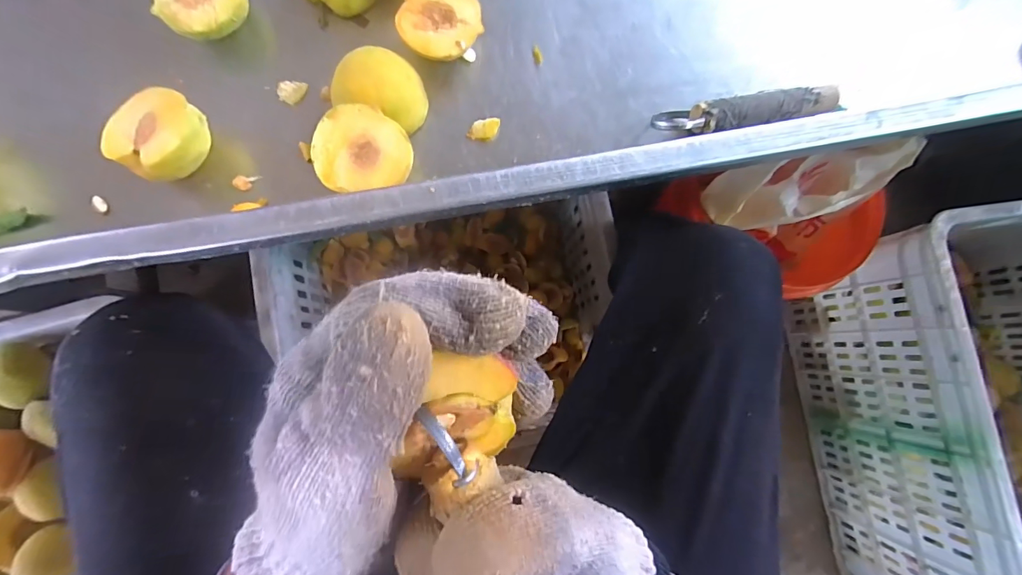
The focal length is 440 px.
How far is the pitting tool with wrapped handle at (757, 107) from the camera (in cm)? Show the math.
Edges: (650, 126), (840, 95)
Physical span ~ 14.8 cm
Span in the image = sqrt((840 - 650)**2 + (126 - 95)**2) = 193 px
Distance = focal length * physical span / span in the image = 440 * 14.8 / 193 = 33.7 cm
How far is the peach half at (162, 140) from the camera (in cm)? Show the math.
Edges: (100, 137), (211, 137)
Physical span ~ 7.6 cm
Span in the image = 211 - 100 = 111 px
Distance = focal length * physical span / span in the image = 440 * 7.6 / 111 = 30.1 cm
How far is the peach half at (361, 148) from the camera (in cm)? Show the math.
Edges: (310, 148), (413, 148)
Physical span ~ 7.2 cm
Span in the image = 413 - 310 = 103 px
Distance = focal length * physical span / span in the image = 440 * 7.2 / 103 = 30.8 cm
